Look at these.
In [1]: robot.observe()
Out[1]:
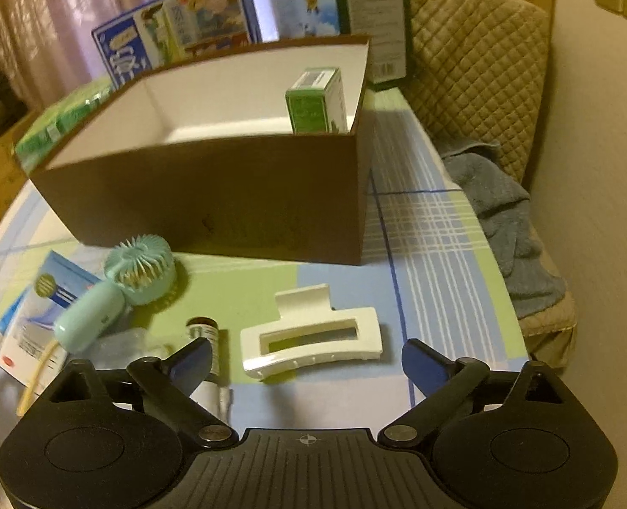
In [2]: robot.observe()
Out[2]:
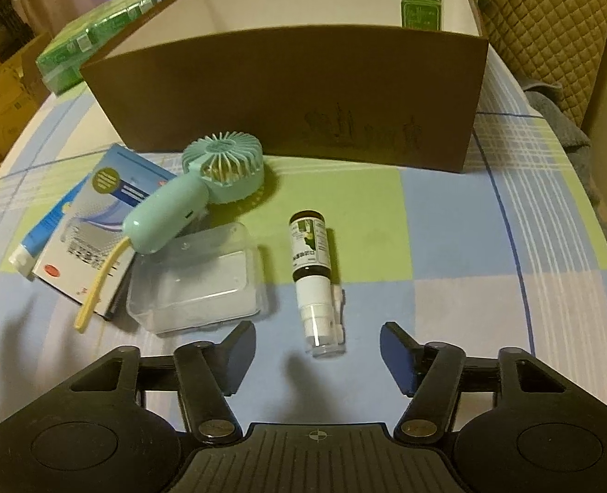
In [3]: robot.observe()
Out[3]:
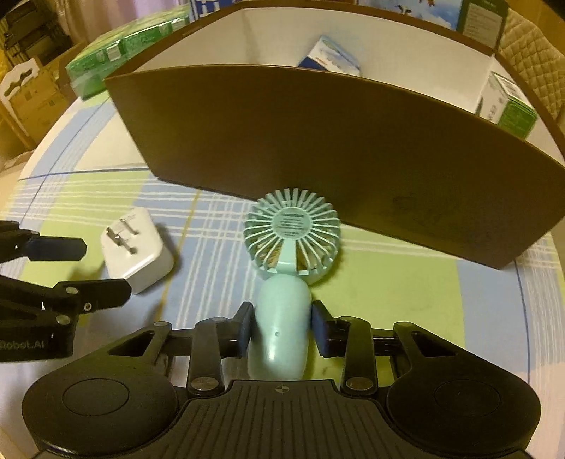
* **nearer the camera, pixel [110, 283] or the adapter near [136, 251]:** pixel [110, 283]
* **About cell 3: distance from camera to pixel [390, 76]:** 0.28 m
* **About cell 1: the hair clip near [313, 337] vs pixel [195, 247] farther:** pixel [195, 247]
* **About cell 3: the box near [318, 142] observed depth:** 0.14 m
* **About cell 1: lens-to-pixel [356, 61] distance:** 0.33 m
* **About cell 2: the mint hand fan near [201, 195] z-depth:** 0.23 m
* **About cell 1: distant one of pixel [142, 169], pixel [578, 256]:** pixel [578, 256]
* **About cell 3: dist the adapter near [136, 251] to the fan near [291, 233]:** 0.11 m
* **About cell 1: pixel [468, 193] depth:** 0.54 m
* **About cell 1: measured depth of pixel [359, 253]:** 0.23 m
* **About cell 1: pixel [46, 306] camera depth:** 0.19 m
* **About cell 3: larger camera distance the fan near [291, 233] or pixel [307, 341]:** the fan near [291, 233]
